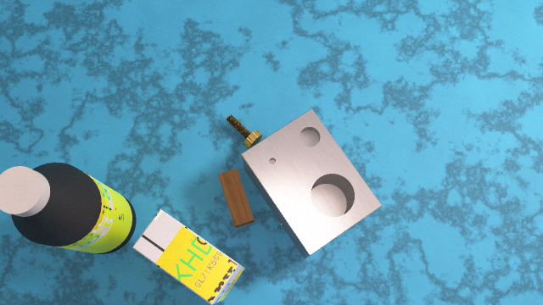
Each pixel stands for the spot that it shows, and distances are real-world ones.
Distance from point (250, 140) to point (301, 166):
74 millimeters
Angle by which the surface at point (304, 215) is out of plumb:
90 deg
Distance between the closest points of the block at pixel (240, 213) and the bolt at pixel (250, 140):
23 millimeters
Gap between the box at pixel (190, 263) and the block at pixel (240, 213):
25 millimeters
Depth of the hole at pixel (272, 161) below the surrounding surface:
6 millimeters
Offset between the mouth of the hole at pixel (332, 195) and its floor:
47 millimeters
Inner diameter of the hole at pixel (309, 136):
18 millimeters
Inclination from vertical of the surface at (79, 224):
24 deg
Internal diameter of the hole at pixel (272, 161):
6 millimeters
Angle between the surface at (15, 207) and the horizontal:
0 deg
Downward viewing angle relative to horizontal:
76 deg
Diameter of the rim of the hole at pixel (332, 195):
37 millimeters
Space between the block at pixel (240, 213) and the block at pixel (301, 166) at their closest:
6 millimeters
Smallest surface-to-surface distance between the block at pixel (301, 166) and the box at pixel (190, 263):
50 millimeters
